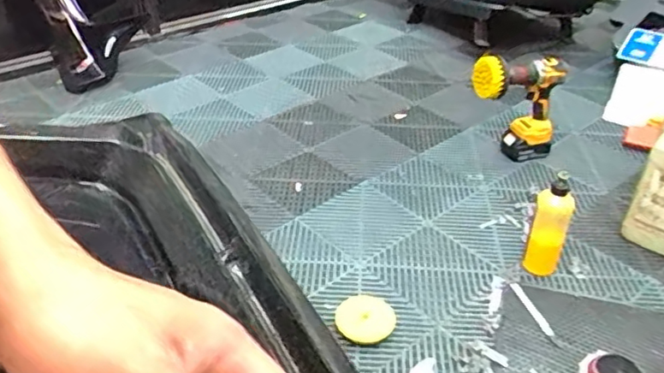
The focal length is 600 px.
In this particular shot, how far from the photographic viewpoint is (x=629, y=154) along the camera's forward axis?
1311mm

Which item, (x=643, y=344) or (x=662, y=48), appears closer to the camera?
(x=643, y=344)

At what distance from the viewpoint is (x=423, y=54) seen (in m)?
1.775

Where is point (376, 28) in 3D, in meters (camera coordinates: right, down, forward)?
(0.158, -0.556, 2.118)

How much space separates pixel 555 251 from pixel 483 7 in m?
0.914

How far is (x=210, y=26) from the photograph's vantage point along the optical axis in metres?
2.048

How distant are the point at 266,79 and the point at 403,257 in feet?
2.735

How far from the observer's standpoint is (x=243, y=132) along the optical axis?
1.582 m

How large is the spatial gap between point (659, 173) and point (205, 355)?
36.98 inches

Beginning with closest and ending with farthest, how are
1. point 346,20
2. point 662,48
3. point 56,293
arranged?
point 56,293
point 662,48
point 346,20

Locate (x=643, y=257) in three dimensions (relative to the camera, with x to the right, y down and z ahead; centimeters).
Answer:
(54.1, 12.3, 104.3)

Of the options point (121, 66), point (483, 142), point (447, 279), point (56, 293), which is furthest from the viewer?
point (121, 66)

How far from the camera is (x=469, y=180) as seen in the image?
1286mm

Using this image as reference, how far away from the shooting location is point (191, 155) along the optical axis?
59.2 centimetres

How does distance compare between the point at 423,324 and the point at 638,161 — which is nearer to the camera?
the point at 423,324

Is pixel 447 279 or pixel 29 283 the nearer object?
pixel 29 283

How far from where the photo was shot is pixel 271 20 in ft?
6.582

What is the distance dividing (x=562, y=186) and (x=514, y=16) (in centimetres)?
103.7

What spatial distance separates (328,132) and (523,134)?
47.1cm

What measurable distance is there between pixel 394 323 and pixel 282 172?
0.553m

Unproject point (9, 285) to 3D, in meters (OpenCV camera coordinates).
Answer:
(-0.110, 0.034, 0.205)

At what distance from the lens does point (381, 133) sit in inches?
58.11

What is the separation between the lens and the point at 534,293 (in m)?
1.027
